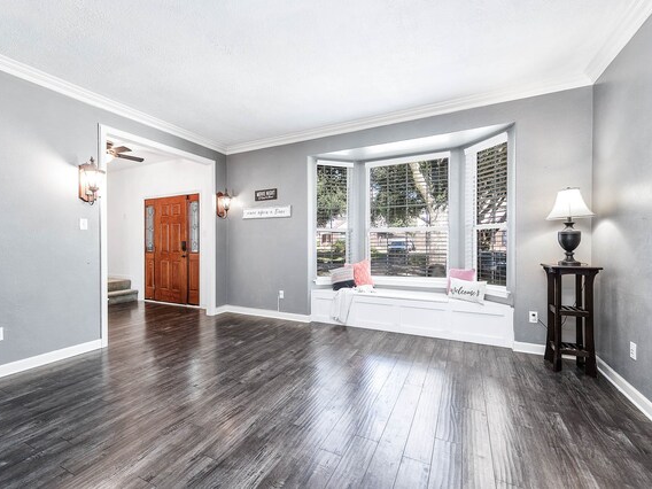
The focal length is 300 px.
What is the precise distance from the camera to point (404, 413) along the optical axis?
208 cm

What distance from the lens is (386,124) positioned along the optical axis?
4026mm

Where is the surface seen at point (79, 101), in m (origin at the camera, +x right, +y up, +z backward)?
(-2.71, 1.57, -3.23)

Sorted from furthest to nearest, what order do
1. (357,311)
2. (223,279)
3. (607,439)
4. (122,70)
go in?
(223,279) > (357,311) > (122,70) > (607,439)

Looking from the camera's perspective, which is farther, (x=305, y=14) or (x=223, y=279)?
(x=223, y=279)

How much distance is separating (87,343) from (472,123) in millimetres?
5048

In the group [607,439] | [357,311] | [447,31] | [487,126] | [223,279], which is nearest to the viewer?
[607,439]

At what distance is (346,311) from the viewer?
425 cm

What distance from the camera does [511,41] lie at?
2.49 metres

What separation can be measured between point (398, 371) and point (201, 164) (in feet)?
15.3

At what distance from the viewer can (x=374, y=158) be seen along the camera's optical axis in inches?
187

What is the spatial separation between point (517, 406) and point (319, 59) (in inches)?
128

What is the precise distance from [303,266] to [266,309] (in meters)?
1.00

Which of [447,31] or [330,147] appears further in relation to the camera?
[330,147]

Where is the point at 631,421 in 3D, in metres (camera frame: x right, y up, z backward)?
(2.02, -1.17, -1.98)

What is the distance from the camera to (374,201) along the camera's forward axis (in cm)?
480

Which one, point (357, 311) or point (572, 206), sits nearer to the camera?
point (572, 206)

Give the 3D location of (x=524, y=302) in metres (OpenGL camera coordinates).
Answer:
(2.17, -0.63, -3.28)

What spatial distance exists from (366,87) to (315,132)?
137cm

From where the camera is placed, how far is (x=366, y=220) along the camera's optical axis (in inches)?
189

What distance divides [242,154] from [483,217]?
3.89 m

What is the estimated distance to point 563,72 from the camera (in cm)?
296

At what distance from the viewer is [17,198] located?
2757 mm
